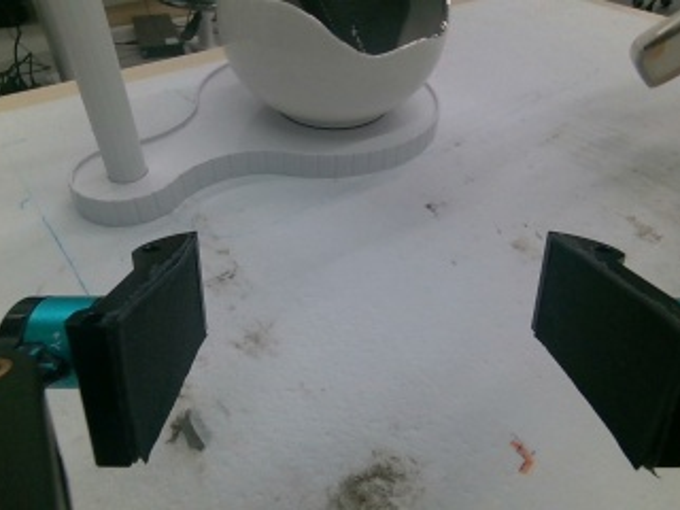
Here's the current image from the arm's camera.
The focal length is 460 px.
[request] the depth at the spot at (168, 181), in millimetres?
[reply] 241 mm.
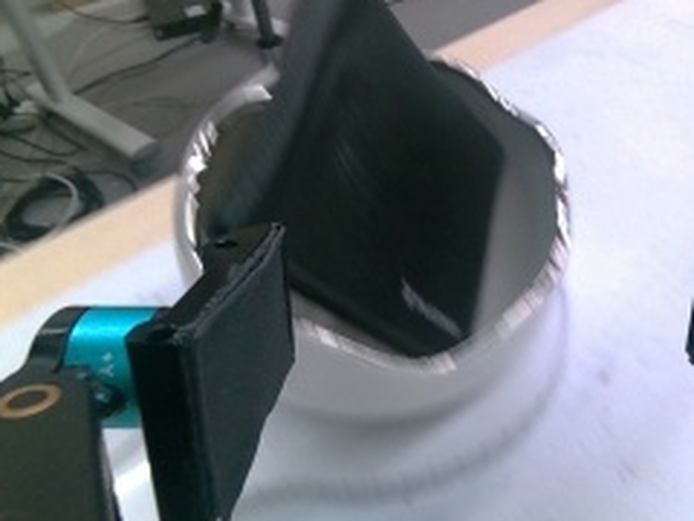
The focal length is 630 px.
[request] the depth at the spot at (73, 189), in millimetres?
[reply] 1454 mm.
